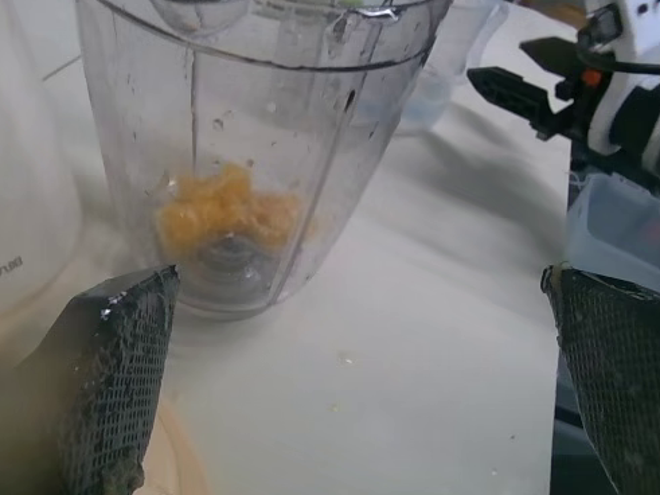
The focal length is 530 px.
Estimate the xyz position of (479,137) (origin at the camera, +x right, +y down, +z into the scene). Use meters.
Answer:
(0.125, -0.093, 0.448)

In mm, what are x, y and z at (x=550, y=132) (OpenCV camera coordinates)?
(161, -84, 389)

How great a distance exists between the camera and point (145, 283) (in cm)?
8.5

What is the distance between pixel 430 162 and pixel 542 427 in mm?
209

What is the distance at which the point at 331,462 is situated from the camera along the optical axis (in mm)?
235

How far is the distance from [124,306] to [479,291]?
0.28 meters

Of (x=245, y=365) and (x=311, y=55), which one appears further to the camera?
(x=245, y=365)

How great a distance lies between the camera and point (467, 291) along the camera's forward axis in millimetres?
326

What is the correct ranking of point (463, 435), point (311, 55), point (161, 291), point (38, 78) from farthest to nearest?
point (463, 435) → point (38, 78) → point (311, 55) → point (161, 291)

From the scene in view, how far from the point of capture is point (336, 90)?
15.1cm

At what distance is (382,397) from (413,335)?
0.144 ft

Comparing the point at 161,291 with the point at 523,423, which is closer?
the point at 161,291

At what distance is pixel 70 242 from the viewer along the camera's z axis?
25.4cm

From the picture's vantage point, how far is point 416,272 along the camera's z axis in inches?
12.81

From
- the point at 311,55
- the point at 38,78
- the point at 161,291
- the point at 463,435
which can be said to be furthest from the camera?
the point at 463,435

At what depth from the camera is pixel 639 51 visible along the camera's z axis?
311mm

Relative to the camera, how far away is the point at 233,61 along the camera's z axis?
0.14m

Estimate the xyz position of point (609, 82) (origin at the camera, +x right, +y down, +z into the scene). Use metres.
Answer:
(0.177, -0.105, 0.337)

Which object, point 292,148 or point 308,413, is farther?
point 308,413

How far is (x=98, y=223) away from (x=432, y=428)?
0.21 meters

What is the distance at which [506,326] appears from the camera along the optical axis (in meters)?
0.32

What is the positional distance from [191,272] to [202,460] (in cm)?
7.9

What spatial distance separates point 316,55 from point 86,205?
0.689 ft
